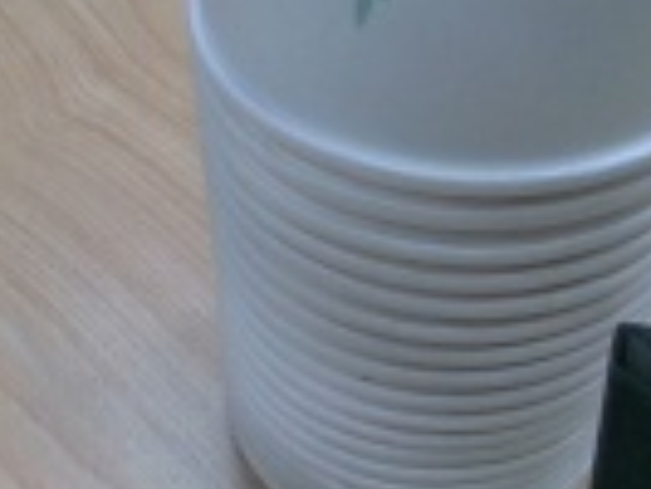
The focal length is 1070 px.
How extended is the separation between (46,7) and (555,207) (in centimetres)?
21.1

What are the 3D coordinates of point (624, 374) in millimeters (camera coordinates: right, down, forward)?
(26, 12, 98)

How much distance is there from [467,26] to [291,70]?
2.0cm

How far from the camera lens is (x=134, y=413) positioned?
0.694 ft

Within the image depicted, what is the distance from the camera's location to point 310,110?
124mm

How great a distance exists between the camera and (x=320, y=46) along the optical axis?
11.8cm

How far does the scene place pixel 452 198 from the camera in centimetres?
12.5

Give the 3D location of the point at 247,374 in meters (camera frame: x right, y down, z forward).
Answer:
(-0.014, 0.022, 0.181)

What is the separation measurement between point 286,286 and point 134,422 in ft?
0.248

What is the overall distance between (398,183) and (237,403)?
8.4 cm

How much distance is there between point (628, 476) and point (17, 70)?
224 mm

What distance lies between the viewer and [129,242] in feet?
0.794

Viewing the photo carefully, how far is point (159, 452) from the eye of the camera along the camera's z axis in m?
0.206

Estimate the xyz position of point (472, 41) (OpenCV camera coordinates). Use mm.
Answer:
(14, -20, 114)

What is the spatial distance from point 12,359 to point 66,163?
5.9 centimetres

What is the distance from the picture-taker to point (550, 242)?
5.19 inches

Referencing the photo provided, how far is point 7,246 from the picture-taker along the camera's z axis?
241 millimetres

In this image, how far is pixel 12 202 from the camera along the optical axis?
0.249 metres
